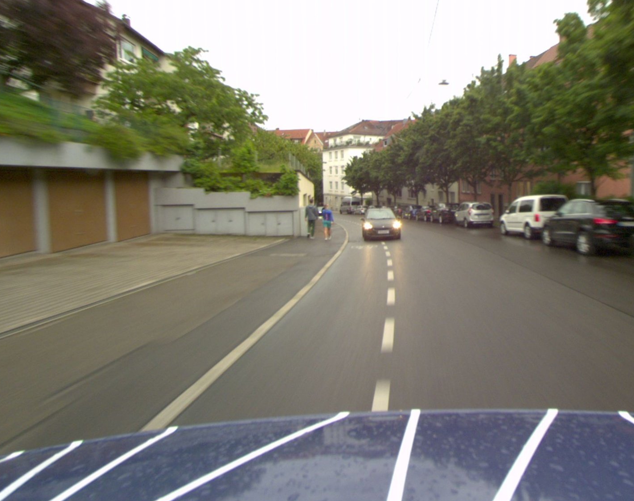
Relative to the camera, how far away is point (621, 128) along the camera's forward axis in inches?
497

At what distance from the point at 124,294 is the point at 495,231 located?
60.6ft

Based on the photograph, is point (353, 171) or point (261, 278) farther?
point (353, 171)

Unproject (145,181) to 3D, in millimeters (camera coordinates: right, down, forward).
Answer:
(-6523, -2929, 18464)

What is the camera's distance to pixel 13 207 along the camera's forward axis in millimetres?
12467

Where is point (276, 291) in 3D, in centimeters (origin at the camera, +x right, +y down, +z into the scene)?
(-63, 76, 837)

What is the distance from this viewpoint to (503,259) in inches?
414

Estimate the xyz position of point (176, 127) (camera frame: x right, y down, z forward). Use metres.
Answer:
(-6.49, -6.14, 21.73)

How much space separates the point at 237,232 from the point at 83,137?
6.92 metres

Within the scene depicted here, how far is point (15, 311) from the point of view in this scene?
7607 millimetres

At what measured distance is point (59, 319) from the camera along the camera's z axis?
7001mm

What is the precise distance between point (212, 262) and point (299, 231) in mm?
7896

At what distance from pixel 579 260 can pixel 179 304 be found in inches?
376

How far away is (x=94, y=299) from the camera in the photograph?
26.8 ft

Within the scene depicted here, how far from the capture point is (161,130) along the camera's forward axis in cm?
1801

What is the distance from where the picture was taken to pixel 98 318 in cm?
702

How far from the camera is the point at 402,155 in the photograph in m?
39.3

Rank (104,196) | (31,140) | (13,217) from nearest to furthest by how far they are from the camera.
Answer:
(31,140) < (13,217) < (104,196)

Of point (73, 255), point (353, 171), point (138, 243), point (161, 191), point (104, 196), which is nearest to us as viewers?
point (73, 255)

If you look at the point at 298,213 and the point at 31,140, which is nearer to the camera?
the point at 31,140

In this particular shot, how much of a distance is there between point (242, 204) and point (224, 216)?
3.05 feet

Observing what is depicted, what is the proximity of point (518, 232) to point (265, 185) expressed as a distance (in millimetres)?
11662

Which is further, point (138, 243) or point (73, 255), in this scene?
point (138, 243)
